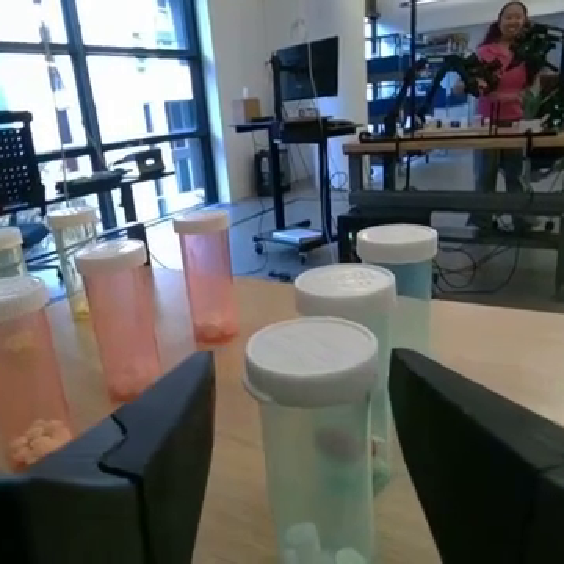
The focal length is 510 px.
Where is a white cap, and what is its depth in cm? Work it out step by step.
Position in the image: (312, 353)
Opposite edges: (246, 362), (376, 362)
Size in the image = 376 − 246 = 130 px
Actual size ≈ 2.6 cm
Distance from the camera = focal length × actual size ÷ size in the image = 510 × 2.6 ÷ 130 = 10.2 cm
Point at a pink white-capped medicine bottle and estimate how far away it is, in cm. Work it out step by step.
Position in the image: (112, 260)
Opposite edges: (93, 327), (154, 312)
Size in the image = √((154 − 93)² + (327 − 312)²) = 63 px
Actual size ≈ 2.4 cm
Distance from the camera = focal length × actual size ÷ size in the image = 510 × 2.4 ÷ 63 = 19.4 cm
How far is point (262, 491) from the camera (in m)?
0.151
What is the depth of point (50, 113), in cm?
389.4
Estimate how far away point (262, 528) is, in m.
0.137
